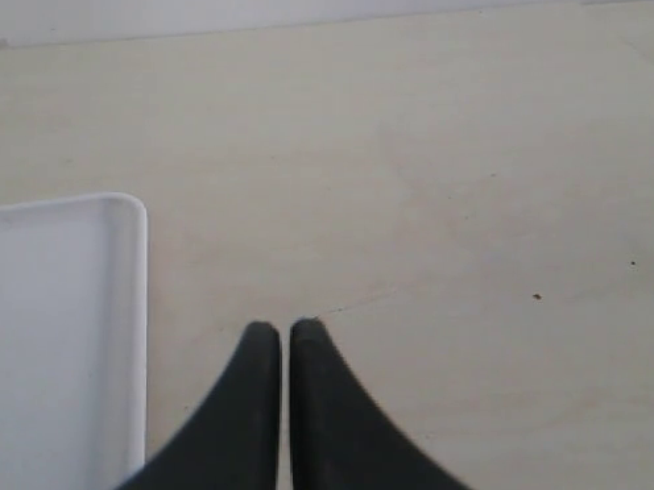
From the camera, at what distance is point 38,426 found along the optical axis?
303 millimetres

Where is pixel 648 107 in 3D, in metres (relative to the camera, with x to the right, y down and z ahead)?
(0.252, -0.109, 0.524)

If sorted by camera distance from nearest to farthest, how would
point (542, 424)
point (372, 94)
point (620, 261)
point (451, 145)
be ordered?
1. point (542, 424)
2. point (620, 261)
3. point (451, 145)
4. point (372, 94)

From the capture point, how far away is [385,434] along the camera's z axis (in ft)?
0.268

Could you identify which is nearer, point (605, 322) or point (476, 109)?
point (605, 322)

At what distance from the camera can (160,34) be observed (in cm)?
66.1

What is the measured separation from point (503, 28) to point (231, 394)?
64.4cm

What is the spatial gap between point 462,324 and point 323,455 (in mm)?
283

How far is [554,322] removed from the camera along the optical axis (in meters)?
0.351

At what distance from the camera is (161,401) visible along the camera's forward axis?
31.3 centimetres

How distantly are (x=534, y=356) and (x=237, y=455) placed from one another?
28.3 centimetres

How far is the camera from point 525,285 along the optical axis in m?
0.371

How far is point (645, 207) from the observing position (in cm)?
42.4

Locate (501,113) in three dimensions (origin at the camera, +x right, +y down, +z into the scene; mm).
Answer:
(139, -105, 522)

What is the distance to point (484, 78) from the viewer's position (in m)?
0.570

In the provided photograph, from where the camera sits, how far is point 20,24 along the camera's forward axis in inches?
24.89

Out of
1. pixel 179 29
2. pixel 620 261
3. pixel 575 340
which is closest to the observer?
pixel 575 340

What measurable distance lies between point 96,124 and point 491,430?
0.388m

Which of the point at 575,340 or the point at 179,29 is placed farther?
the point at 179,29

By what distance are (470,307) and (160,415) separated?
169mm

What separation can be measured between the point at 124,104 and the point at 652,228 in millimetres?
412

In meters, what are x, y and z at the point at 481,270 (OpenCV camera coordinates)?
(0.088, 0.014, 0.381)

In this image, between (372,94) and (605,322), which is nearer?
(605,322)
